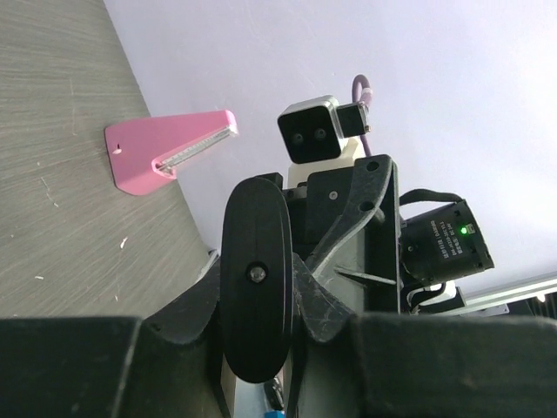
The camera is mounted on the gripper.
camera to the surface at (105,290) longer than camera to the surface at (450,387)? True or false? True
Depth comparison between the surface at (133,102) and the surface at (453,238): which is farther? I think the surface at (133,102).
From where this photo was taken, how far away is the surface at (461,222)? Somewhere near 27.5 cm.
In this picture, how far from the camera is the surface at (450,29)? Maybe 72.2 cm.
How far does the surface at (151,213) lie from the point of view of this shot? Approximately 65.7 cm.
